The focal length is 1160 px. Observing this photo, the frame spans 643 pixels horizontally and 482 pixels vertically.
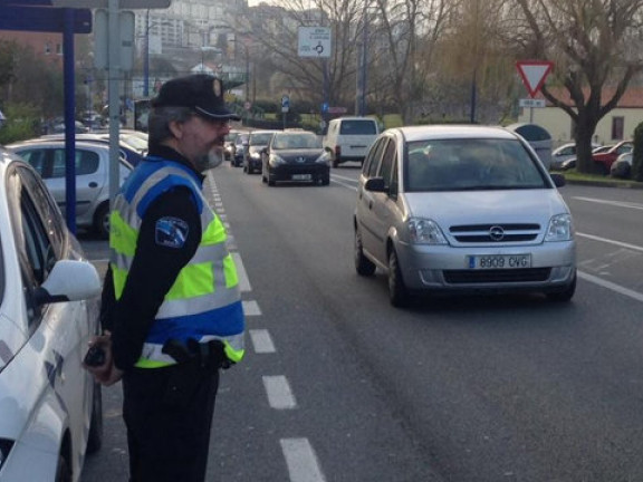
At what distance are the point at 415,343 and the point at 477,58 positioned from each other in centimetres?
3192

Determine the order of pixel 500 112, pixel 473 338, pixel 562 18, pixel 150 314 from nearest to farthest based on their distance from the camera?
pixel 150 314 < pixel 473 338 < pixel 562 18 < pixel 500 112

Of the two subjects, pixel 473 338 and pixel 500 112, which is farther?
pixel 500 112

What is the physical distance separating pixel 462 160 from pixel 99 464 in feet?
21.1

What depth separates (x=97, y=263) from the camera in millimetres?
8955

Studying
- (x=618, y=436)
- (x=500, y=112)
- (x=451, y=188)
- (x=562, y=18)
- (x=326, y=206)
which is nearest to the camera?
(x=618, y=436)

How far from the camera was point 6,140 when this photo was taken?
104 feet

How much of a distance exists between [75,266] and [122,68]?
6.09 metres

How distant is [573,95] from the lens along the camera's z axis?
3987cm

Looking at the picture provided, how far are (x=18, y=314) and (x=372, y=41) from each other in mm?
70151

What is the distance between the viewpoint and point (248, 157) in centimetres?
4163

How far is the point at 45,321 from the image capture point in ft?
14.2

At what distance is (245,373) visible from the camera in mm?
7942

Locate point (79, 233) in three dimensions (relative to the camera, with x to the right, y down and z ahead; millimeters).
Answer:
(-3768, -113, 18113)

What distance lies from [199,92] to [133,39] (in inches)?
256

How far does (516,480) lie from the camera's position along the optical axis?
5.52m

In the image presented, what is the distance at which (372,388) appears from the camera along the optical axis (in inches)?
292

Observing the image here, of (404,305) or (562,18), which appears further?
(562,18)

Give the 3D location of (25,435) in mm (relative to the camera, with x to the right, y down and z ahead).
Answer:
(-874, 575, 3427)

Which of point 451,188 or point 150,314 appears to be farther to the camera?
point 451,188

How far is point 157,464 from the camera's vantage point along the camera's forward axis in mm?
3645

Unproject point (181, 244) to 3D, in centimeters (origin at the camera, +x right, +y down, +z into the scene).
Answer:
(-42, 1, 349)

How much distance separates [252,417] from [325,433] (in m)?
0.55
